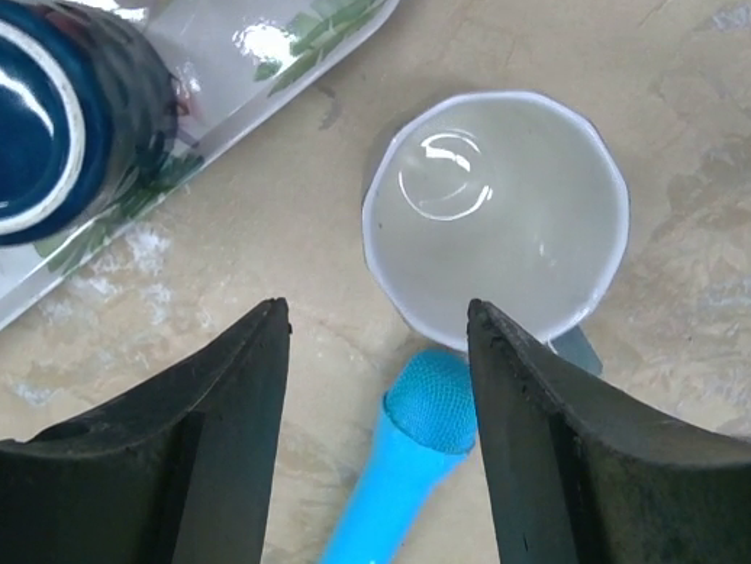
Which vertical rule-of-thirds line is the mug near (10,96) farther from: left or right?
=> Right.
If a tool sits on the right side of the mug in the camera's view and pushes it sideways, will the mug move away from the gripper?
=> Yes.
